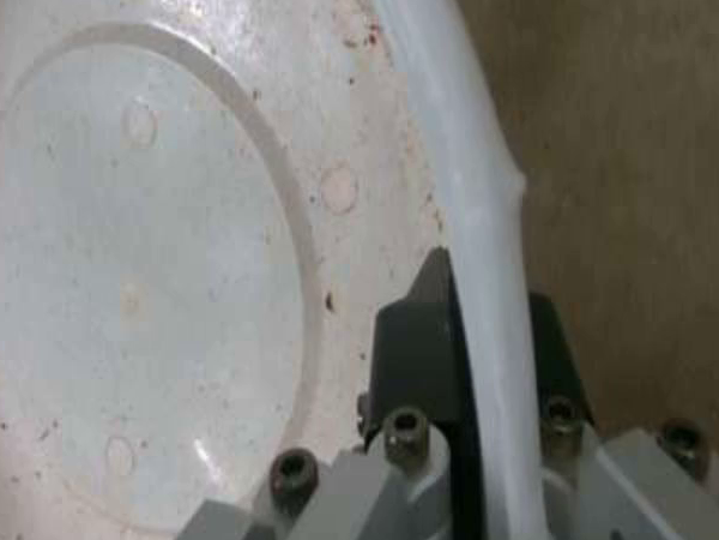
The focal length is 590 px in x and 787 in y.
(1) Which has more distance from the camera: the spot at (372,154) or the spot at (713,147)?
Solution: spot at (713,147)
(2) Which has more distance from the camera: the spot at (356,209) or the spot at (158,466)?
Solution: spot at (158,466)
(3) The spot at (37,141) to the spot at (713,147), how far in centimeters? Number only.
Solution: 75.8
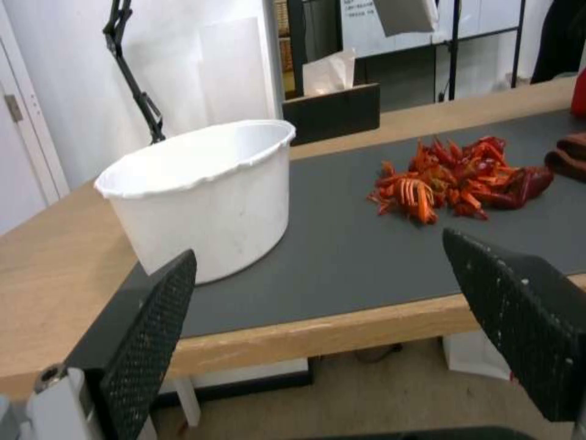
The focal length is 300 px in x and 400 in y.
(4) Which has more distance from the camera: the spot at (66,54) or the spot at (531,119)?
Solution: spot at (66,54)
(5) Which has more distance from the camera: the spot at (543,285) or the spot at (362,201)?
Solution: spot at (362,201)
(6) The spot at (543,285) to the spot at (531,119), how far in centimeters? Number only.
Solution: 72.5
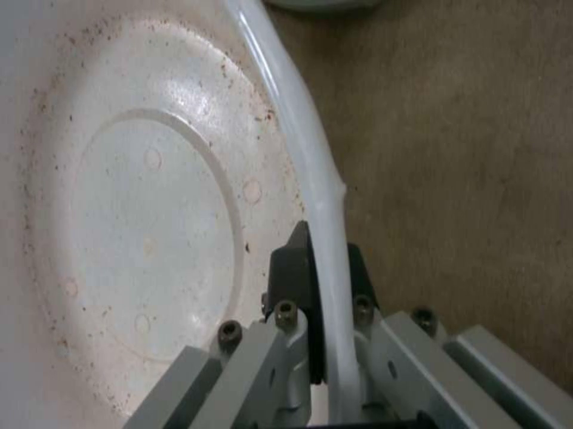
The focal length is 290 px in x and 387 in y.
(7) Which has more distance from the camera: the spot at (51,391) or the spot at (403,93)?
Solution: spot at (403,93)
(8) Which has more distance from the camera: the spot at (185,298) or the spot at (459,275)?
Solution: spot at (459,275)
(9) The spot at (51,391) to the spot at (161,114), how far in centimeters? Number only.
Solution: 14.7
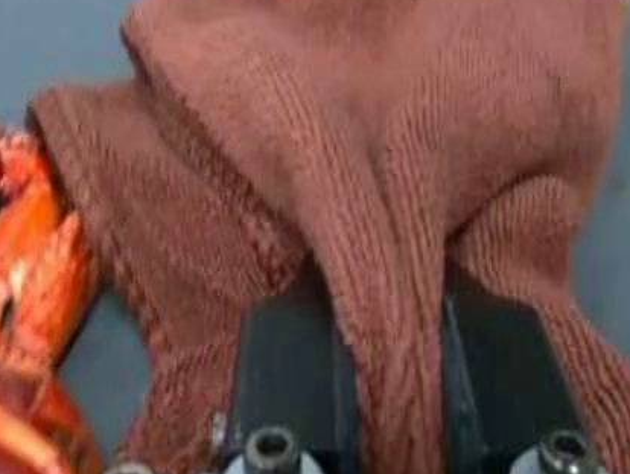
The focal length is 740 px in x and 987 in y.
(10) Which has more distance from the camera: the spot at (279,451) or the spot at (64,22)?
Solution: spot at (64,22)
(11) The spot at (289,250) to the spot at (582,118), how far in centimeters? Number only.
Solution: 6.4
